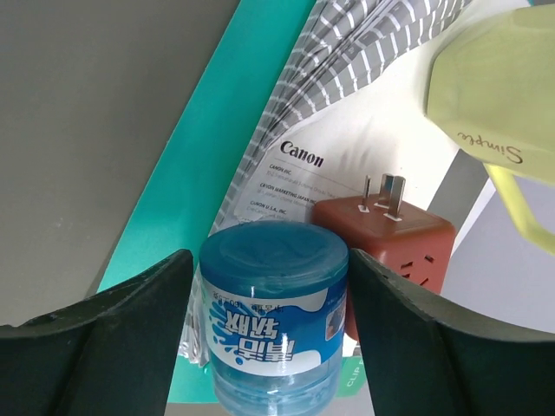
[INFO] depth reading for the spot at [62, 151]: 14 centimeters
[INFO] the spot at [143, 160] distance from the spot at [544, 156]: 17 centimeters
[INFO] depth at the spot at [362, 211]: 17 centimeters
